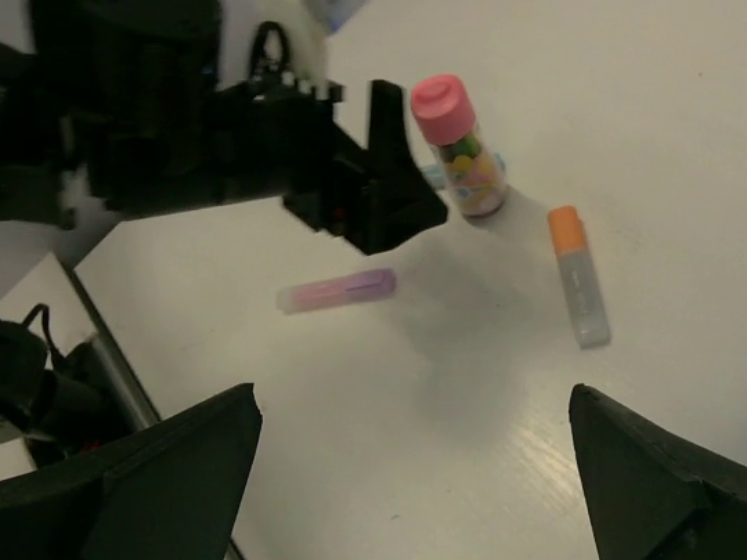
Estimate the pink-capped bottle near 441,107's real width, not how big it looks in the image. 0.04 m.
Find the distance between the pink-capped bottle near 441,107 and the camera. 0.38 m.
